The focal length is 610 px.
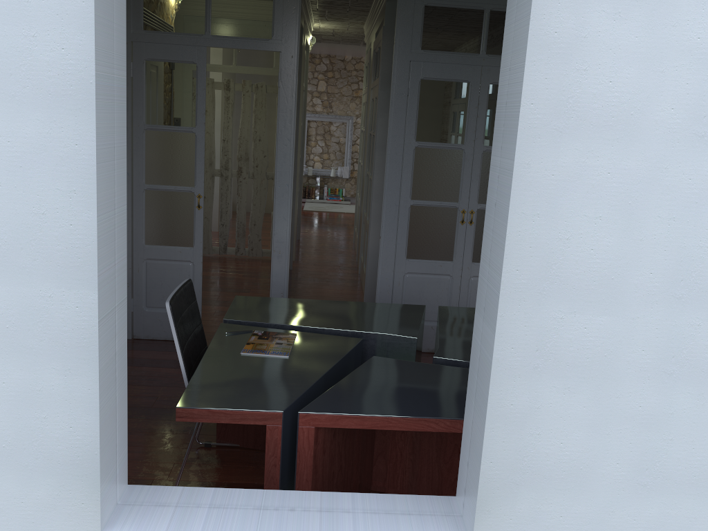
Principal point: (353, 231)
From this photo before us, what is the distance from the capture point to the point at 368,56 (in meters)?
7.62

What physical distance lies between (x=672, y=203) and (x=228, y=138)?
20.1 feet

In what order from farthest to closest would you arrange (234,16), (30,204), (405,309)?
(234,16), (405,309), (30,204)

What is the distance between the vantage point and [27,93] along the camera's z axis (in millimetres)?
1540

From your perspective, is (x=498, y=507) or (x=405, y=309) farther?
(x=405, y=309)

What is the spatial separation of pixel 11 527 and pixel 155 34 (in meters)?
3.37

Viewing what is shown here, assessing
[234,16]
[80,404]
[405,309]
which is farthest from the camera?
[234,16]

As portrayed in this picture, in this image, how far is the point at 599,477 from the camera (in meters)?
1.80

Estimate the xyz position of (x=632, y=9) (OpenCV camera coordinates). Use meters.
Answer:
(0.71, -0.56, 1.56)

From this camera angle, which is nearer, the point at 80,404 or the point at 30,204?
the point at 30,204

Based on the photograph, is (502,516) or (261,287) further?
(261,287)

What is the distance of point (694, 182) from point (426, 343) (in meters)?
3.28

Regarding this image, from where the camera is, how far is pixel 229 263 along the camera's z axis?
23.4ft

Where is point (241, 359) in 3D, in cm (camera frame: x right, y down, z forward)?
(-50, 57, 274)

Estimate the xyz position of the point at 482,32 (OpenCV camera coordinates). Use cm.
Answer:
(92, -141, 435)

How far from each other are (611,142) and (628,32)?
0.28 m

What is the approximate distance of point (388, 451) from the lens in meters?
2.88

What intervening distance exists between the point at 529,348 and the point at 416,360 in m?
1.63

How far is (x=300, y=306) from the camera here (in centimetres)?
355

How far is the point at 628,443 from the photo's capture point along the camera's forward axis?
70.1 inches

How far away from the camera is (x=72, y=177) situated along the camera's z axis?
1.58 m

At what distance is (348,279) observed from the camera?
6772 millimetres

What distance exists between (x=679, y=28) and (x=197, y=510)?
70.6 inches
